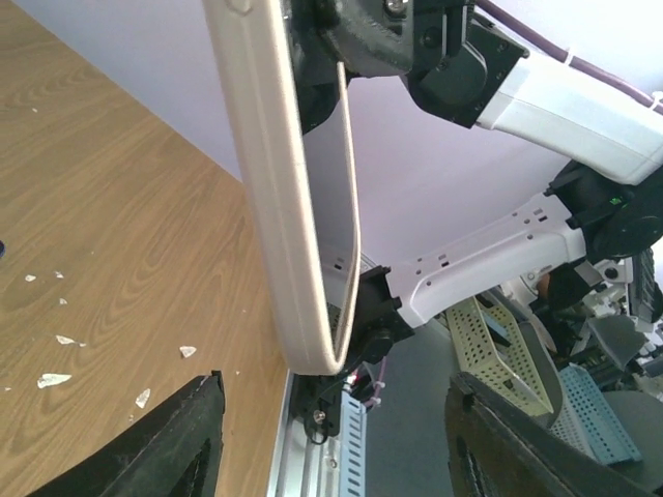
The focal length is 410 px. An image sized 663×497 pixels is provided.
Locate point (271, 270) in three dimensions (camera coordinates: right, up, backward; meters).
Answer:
(-0.012, -0.004, -0.084)

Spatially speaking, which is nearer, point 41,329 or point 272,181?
point 272,181

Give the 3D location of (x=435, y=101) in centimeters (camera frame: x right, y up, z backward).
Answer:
(6.6, 9.5, -25.5)

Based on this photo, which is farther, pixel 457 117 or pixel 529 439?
pixel 457 117

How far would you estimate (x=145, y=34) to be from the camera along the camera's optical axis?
23.13 inches

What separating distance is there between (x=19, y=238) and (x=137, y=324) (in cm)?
12.4

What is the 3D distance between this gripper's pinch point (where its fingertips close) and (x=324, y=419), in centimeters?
40.3

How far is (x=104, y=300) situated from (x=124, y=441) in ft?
1.163

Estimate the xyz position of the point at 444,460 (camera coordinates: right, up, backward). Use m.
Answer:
(0.173, -0.312, -0.606)

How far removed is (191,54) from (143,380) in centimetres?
48.1

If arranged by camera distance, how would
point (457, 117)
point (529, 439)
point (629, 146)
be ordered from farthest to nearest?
point (629, 146)
point (457, 117)
point (529, 439)

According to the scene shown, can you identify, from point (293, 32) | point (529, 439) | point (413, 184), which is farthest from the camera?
point (413, 184)

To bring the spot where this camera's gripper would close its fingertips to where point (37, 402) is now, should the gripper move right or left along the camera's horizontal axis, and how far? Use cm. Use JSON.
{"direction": "left", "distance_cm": 21.2}

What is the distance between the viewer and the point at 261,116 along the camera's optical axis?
0.223 feet

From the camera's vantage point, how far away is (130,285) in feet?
1.316

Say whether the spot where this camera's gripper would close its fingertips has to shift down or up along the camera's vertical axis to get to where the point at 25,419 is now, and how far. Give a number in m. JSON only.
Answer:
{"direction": "down", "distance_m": 0.082}

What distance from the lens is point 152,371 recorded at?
1.198 feet

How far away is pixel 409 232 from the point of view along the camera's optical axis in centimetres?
78.6

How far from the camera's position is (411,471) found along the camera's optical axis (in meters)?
0.537

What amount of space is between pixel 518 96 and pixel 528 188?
505mm

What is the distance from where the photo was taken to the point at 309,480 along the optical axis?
415 millimetres

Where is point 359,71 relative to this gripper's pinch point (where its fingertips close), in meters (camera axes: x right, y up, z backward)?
(0.010, 0.097, -0.045)

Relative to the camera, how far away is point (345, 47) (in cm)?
11.0

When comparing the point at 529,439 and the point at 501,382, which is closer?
the point at 529,439

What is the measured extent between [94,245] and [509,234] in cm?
41.6

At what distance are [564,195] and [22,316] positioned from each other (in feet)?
1.617

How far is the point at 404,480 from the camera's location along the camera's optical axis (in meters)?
0.516
